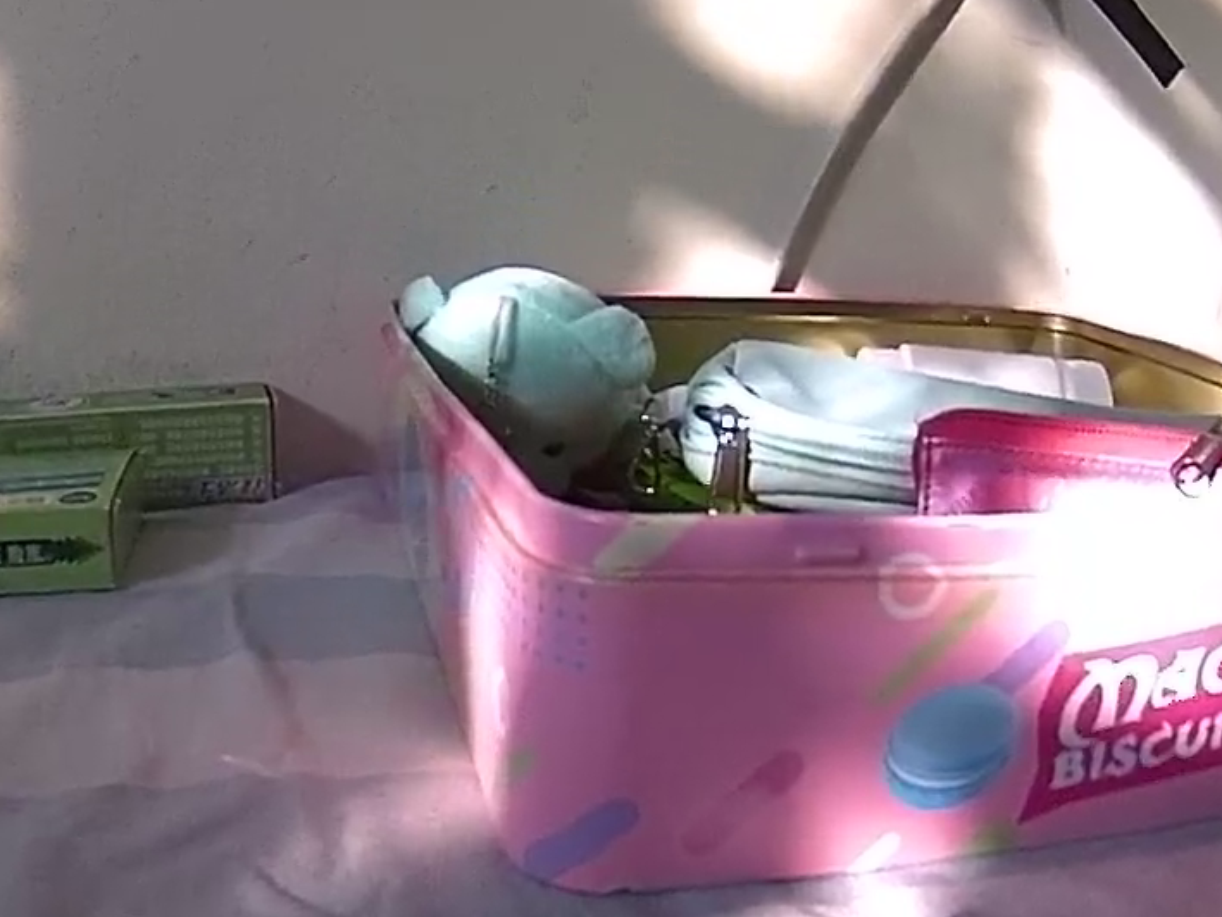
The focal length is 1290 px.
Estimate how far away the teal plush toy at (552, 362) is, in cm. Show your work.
True size ~ 6.7 cm
Opposite edges: (472, 275), (621, 436)
Apparent size = sqrt((621 - 472)**2 + (436 - 275)**2) = 219 px
Depth = focal length * true size / apparent size = 1290 * 6.7 / 219 = 39.5 cm
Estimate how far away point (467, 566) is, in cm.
26.6
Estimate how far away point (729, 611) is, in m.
0.209
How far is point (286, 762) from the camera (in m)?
0.275
